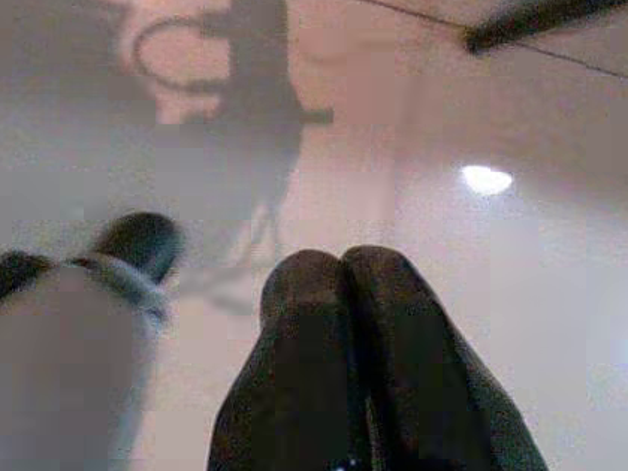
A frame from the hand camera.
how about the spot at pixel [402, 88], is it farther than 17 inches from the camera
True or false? True.
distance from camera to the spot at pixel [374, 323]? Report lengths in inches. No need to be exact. About 3 inches.
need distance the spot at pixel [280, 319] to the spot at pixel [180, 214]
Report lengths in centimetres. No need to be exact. That's roughly 56 centimetres.
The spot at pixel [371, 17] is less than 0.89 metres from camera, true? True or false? True.
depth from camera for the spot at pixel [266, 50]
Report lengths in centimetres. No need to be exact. Roughly 62 centimetres from the viewpoint.
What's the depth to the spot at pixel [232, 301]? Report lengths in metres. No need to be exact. Close to 0.65 metres.
